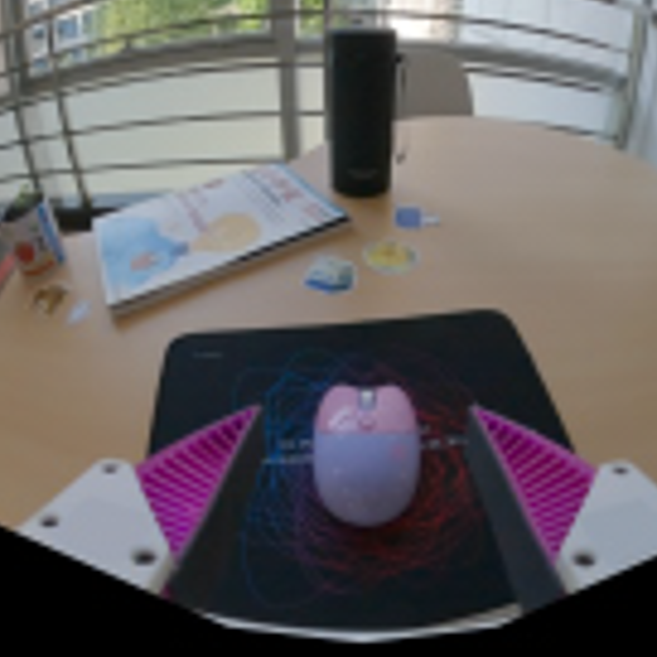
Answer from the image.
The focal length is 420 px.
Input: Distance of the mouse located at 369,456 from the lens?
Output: Around 9.2 in.
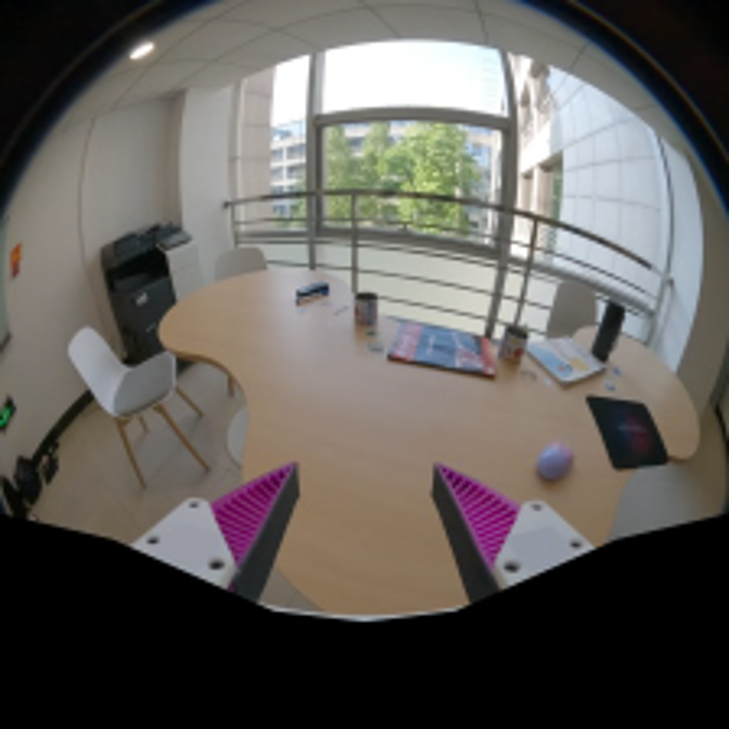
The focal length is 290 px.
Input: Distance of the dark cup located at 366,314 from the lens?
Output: Around 32.8 in.
